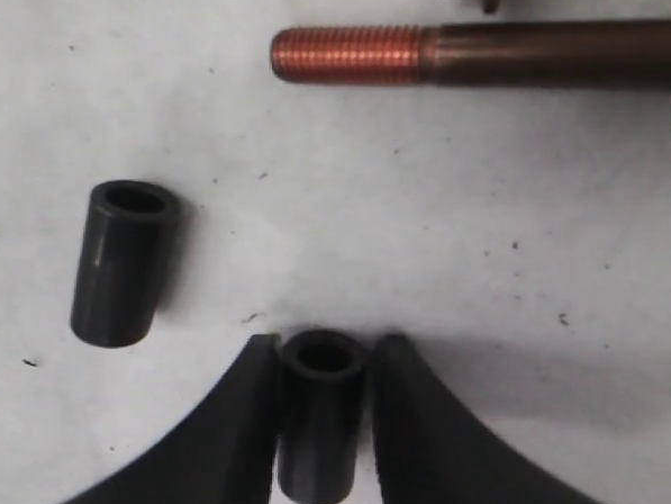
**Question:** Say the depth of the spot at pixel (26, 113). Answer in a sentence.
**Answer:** I'd estimate 123mm.

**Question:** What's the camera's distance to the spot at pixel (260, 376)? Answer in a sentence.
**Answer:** I'd estimate 95mm.

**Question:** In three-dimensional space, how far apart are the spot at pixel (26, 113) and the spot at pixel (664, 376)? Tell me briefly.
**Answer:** ~141mm

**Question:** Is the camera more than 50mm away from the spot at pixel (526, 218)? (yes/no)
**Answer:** yes

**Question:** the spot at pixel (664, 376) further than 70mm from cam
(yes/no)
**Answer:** yes

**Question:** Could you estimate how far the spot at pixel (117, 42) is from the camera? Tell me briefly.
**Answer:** Around 110mm.

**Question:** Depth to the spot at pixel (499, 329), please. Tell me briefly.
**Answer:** Roughly 108mm.

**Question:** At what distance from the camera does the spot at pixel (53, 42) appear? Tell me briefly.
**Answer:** 115mm from the camera.

